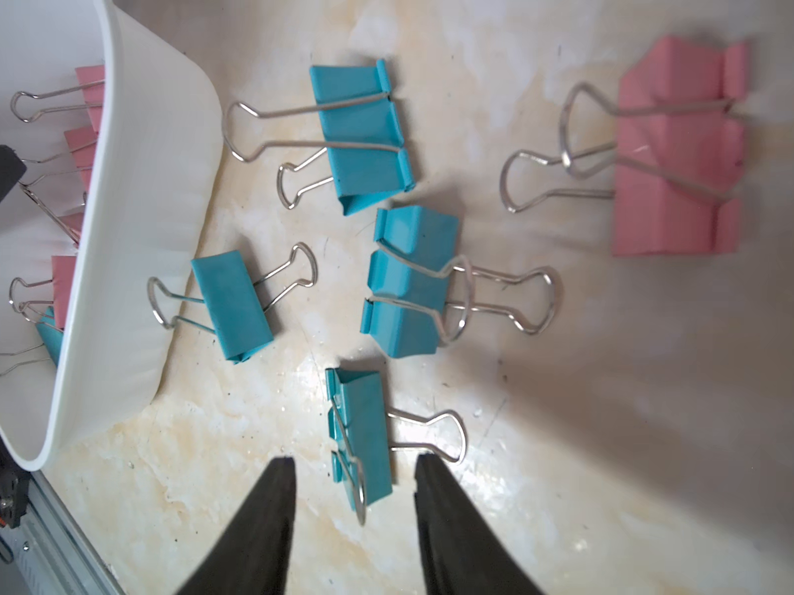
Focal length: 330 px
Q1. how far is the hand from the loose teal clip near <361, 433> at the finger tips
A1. 0.044 m

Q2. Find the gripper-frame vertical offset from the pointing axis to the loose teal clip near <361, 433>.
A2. 0.023 m down

